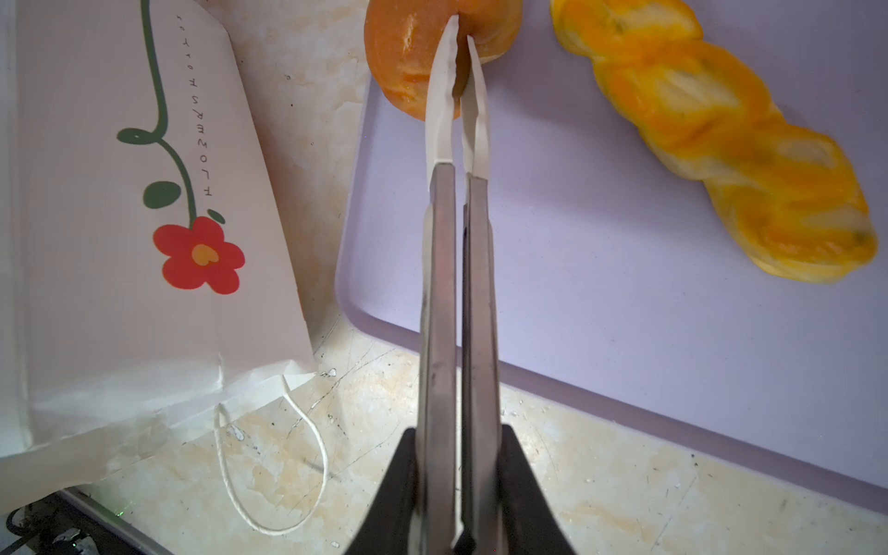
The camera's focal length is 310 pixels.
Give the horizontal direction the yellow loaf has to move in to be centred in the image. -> left
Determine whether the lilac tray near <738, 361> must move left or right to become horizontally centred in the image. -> left
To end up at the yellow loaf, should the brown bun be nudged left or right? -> right
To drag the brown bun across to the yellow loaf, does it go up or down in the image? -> down
